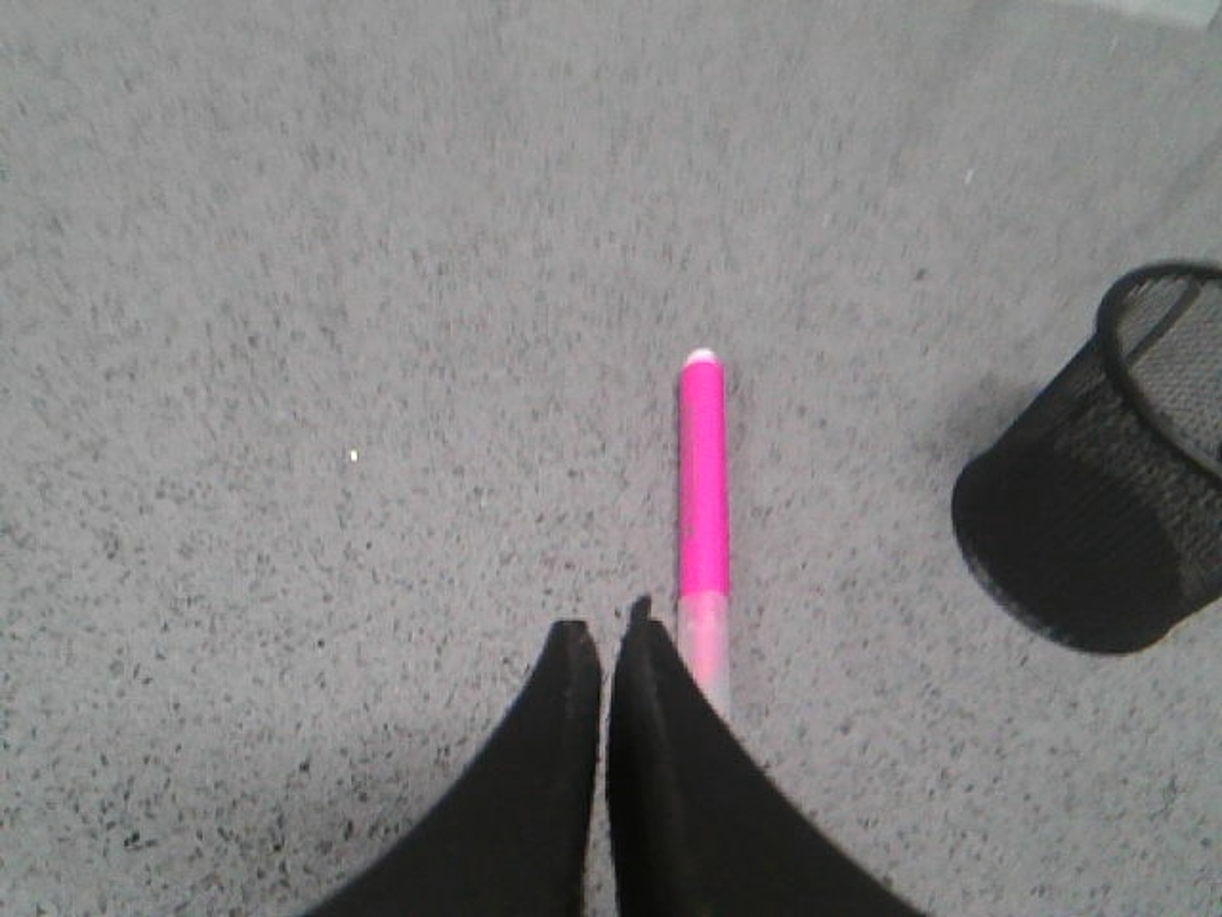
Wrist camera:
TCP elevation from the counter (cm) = 14.8
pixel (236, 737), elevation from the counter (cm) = 0.0
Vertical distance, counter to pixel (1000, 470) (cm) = 2.5
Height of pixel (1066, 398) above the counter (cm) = 6.5
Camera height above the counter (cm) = 26.0
